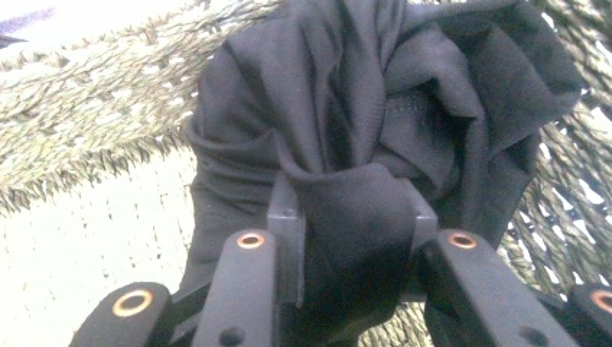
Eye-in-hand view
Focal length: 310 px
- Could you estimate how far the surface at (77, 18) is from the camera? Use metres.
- About 0.214 metres
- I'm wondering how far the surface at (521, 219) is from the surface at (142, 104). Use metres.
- About 0.172 metres
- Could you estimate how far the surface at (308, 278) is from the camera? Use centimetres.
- About 7.8 centimetres
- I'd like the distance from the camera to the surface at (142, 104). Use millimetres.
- About 142 millimetres
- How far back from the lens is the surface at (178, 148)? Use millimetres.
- About 159 millimetres
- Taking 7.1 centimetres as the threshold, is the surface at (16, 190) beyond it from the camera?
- Yes
